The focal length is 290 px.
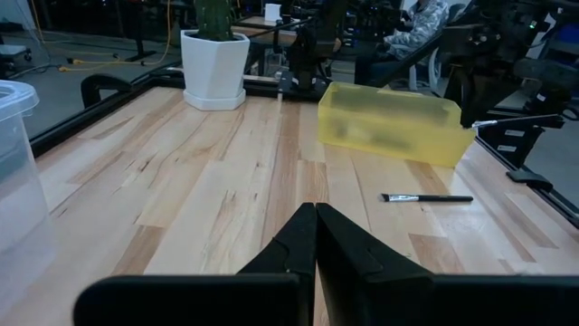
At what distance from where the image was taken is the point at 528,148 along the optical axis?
0.73 meters

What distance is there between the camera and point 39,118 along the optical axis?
242.1 centimetres

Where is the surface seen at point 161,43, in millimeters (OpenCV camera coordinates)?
(-2059, -1948, 4613)

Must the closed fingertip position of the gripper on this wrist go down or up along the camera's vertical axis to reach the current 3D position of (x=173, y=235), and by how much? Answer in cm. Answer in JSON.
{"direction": "down", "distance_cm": 5.3}

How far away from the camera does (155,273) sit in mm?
262

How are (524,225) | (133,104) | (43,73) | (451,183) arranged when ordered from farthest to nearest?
1. (43,73)
2. (133,104)
3. (451,183)
4. (524,225)

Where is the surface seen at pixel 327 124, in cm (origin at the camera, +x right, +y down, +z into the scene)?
(6.3, -7.3, 51.8)

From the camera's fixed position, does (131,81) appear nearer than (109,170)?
No

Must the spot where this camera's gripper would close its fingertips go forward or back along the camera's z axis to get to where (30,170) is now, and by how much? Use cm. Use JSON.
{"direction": "forward", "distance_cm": 11.6}

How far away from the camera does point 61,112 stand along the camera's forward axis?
8.408 feet

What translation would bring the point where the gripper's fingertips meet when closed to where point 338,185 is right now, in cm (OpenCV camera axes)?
(5.6, 0.8, 30.1)

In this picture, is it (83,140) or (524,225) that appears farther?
(83,140)

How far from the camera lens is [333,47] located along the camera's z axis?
648 mm

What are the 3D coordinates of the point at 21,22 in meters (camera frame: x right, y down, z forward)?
(-3.611, -1.921, 3.890)

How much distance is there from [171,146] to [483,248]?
44.6 cm

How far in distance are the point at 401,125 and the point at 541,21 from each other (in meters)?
0.21

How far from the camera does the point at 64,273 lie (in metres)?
0.25

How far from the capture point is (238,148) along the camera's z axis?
48.0 cm

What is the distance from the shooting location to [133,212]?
326mm

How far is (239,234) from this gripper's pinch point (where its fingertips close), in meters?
0.22

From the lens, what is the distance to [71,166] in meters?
0.39

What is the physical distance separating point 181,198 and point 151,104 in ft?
1.12

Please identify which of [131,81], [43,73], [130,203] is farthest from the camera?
[43,73]

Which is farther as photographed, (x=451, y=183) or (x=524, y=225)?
(x=451, y=183)

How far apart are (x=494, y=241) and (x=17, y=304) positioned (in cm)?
46.4

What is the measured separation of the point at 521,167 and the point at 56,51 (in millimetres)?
5344

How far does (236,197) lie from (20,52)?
468.5 cm
